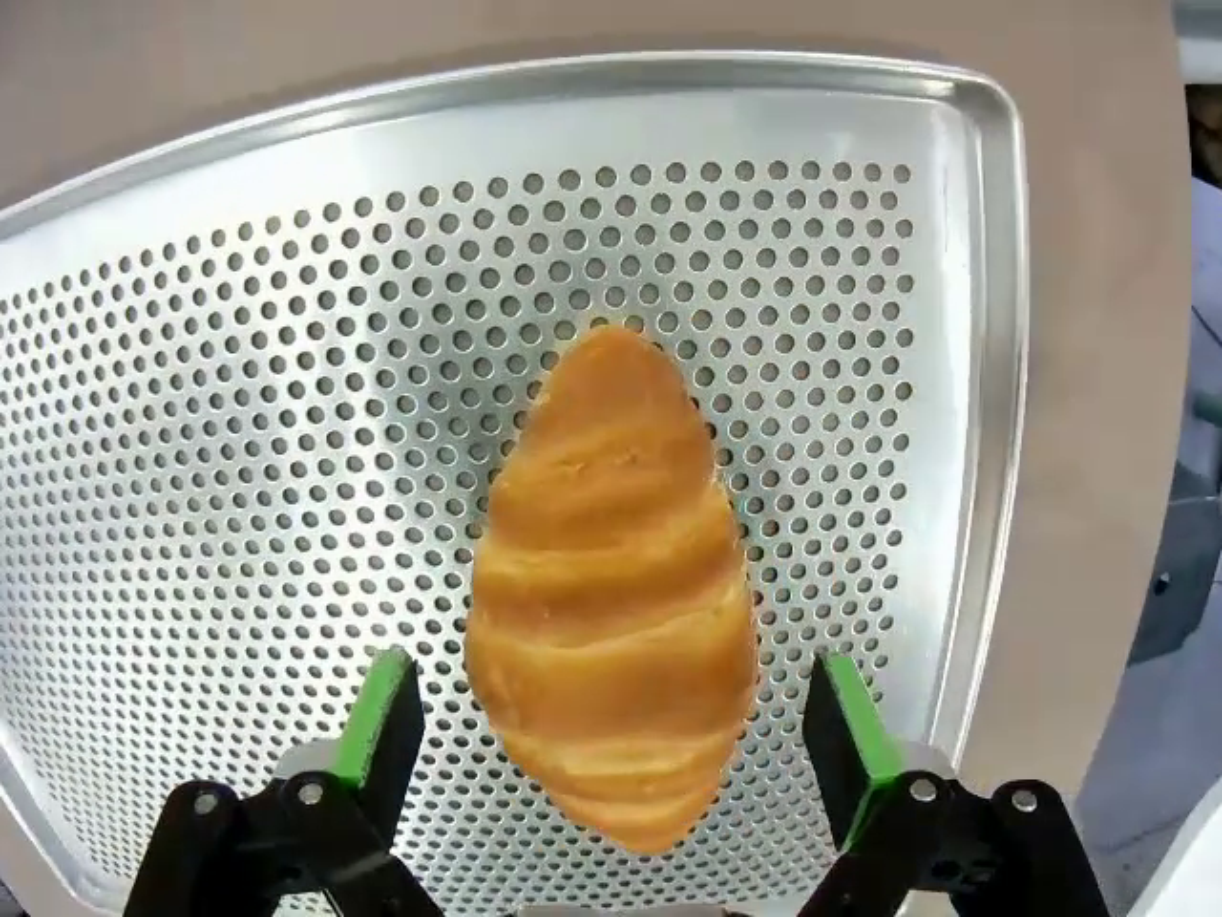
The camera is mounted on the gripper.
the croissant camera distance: 13.9 cm.
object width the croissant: 6.2 cm.
